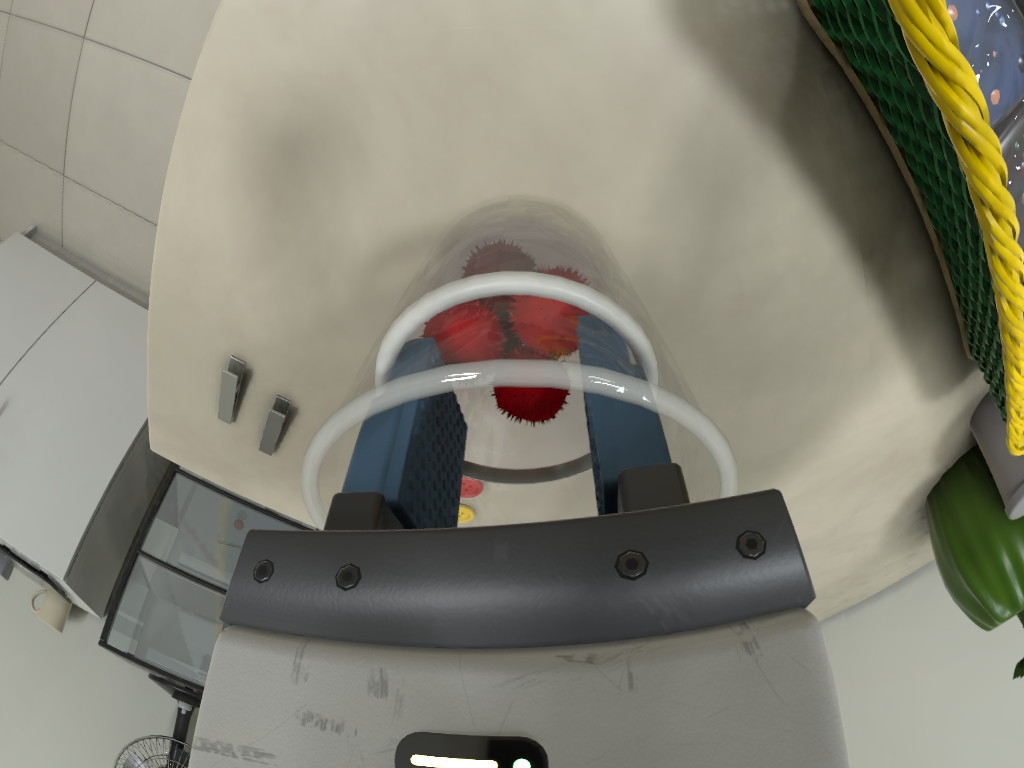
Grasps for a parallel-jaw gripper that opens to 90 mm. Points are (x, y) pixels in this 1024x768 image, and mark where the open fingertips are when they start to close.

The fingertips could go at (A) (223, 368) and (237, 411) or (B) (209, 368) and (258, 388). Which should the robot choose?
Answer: B

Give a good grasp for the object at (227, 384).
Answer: [[206, 379], [255, 405]]

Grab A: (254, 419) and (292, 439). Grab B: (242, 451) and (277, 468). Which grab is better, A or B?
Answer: A

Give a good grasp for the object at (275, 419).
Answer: [[249, 416], [297, 439]]

